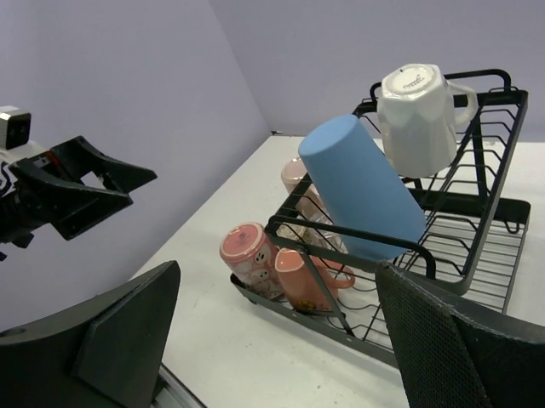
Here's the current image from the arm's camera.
- Coming at the ghost-patterned pink mug seen at [247, 250] from the side opposite the gripper: is that from the right or left in the image?
= left
- Scanning the photo from its left edge to its right, does the centre come before or after the rack seen at [481, 221]?
= before
- If someone wants the gripper to touch the ghost-patterned pink mug seen at [247, 250], which way, right or left, should they move it in the camera's view?
= left
